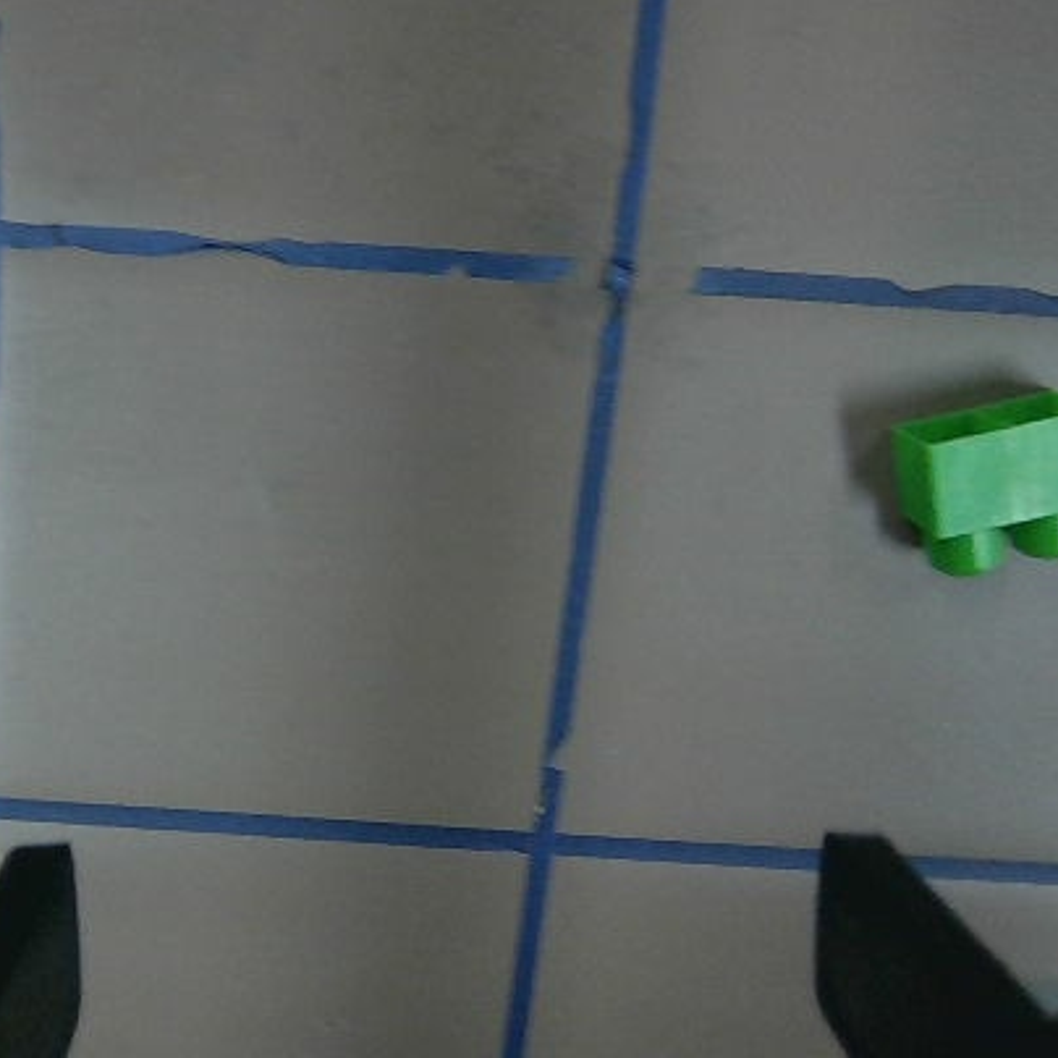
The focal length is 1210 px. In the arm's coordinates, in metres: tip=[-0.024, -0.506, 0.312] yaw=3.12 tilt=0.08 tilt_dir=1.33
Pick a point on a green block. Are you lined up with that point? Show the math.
Green block: pixel (1017, 467)
Going straight down, the gripper lands at: (397, 442)
Error right in the image ≈ 0.224 m
Error up in the image ≈ -0.007 m
Image right, in the arm's axes = (cos(yaw), sin(yaw)) = (cos(3.12), sin(3.12)) = (-1.000, 0.022)
Image up, in the arm's axes = (-sin(yaw), cos(yaw)) = (-0.022, -1.000)
Move = error right × image right + error up × image up = 0.224 × (-1.000, 0.022) + (-0.007) × (-0.022, -1.000) = (-0.224, 0.012) m
Target = tip + move = (-0.024, -0.506) + (-0.224, 0.012) = (-0.248, -0.494) m
Length of the move = √((-0.224)² + 0.012²) = 0.224 m
Lined up (within 0.02 m)? 0.224 ≥ 0.02, so no
